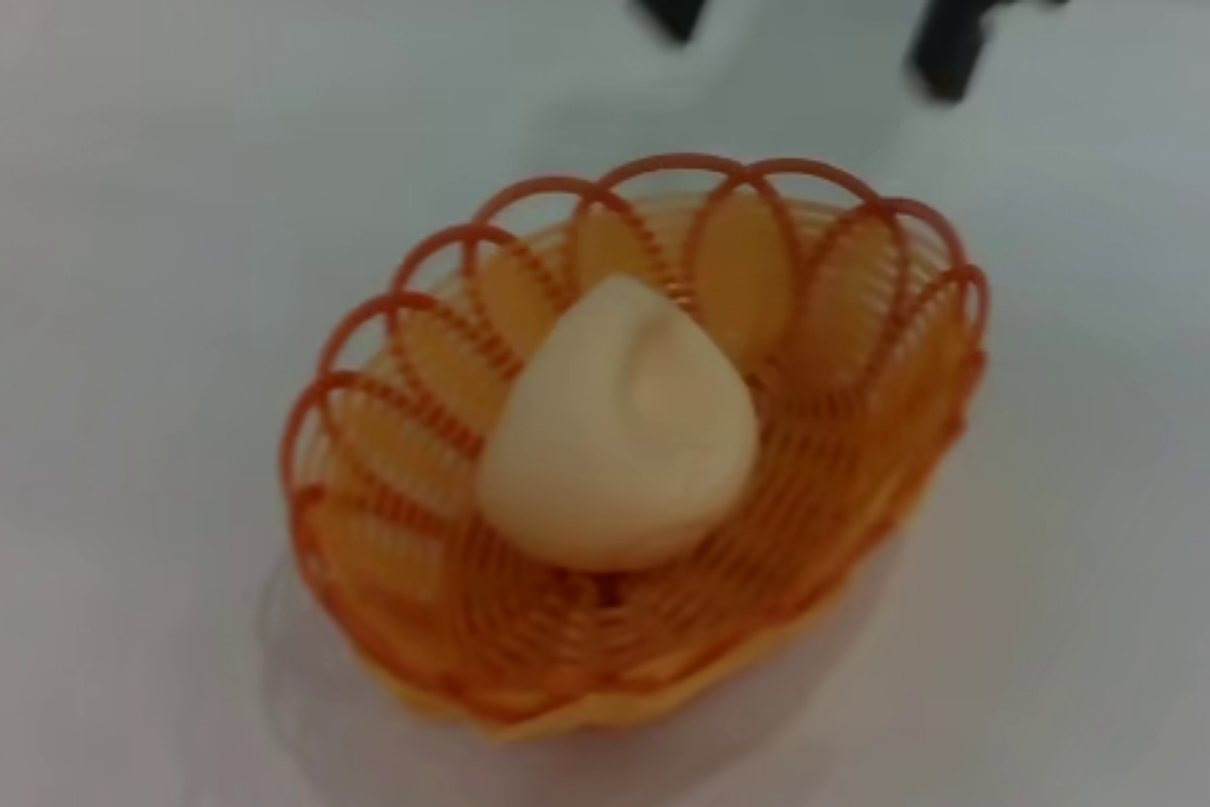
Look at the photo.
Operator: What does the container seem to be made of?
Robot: It seems to be made of woven plastic strands.
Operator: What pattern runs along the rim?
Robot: The rim has a row of overlapping reddish loops.
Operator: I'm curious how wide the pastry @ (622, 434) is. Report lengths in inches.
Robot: 2.3in
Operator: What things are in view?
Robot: An orange basket, a pale rounded object with a pointed top, a light surface, and dark gripper tips
